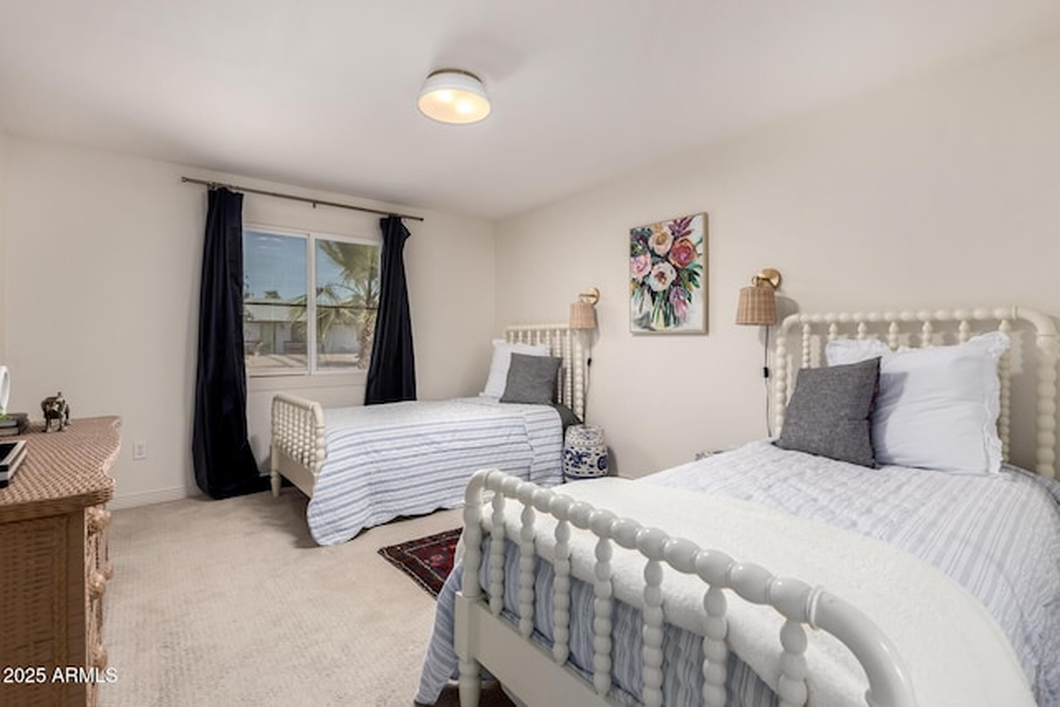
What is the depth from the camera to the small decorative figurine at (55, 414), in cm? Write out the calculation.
Edge pixels: (59, 391), (59, 431)
True span across the view ~ 14.8 cm
Span in pixels = 431 - 391 = 40 px
Focal length ~ 510 px
Depth = focal length * true span / span in pixels = 510 * 14.8 / 40 = 188.7 cm
